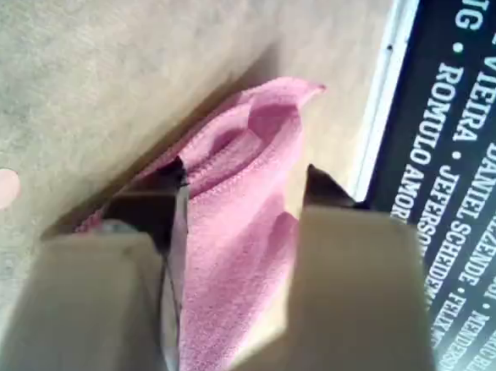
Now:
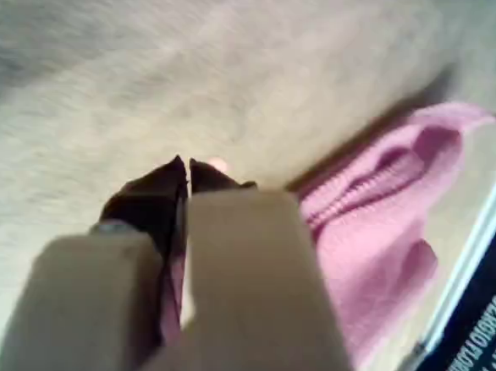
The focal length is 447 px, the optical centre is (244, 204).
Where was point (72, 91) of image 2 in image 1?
out of view
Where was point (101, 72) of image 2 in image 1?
out of view
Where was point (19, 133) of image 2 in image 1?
out of view
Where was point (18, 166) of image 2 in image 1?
out of view
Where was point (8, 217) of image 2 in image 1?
out of view
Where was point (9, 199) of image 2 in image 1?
out of view
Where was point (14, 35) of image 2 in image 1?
out of view
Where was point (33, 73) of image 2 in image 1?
out of view
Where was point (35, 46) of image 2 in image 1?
out of view
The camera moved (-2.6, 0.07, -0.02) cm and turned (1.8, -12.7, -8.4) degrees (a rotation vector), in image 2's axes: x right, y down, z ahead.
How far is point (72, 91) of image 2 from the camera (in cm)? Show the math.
In image 1: out of view, so can't triangulate
Estimated depth: about 8.4 cm
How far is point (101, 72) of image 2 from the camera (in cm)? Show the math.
In image 1: out of view, so can't triangulate
Estimated depth: about 8.6 cm
